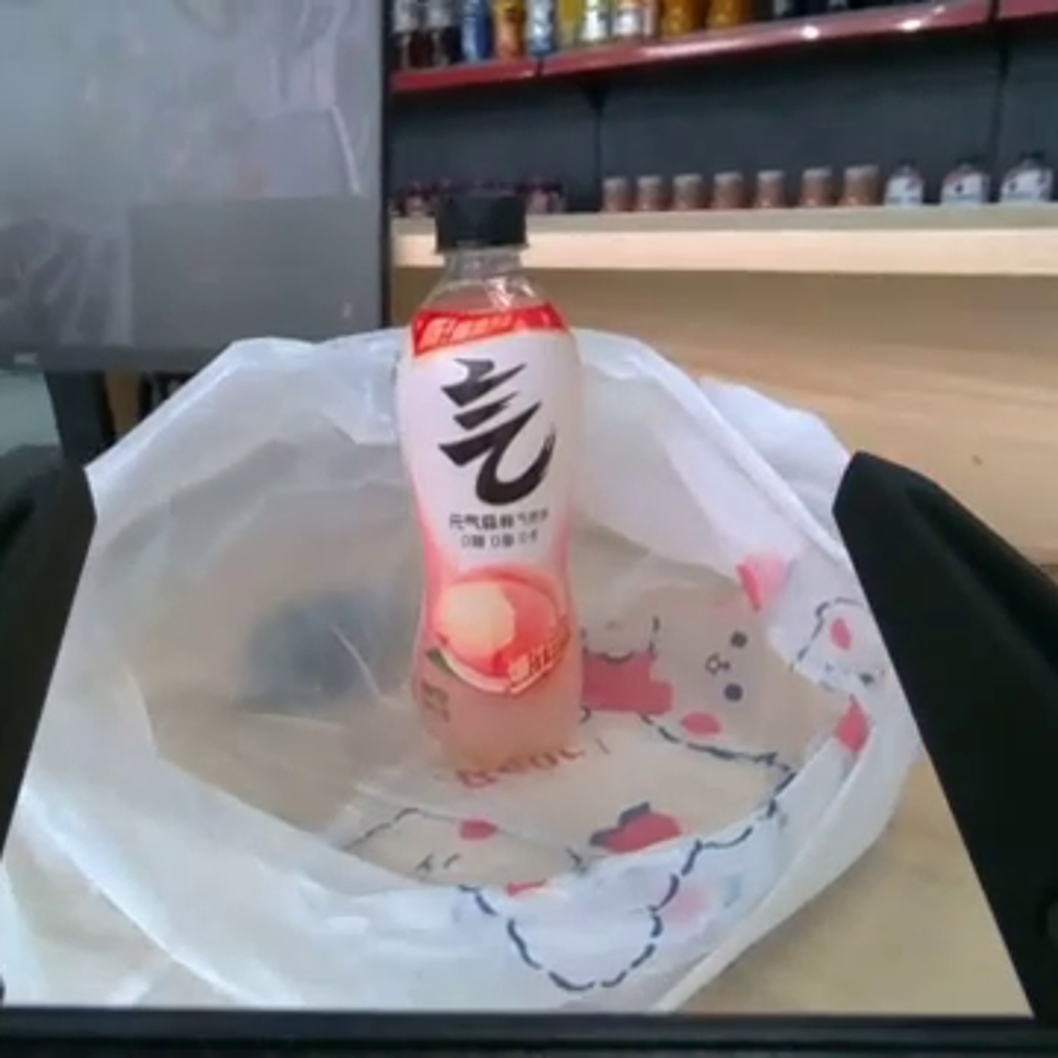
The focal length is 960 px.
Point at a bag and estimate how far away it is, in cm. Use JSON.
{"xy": [260, 862], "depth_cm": 28.9}
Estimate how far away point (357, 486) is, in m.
0.403
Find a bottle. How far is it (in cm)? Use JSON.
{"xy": [486, 357], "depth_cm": 31.0}
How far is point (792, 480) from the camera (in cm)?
37.3
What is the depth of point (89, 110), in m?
0.586
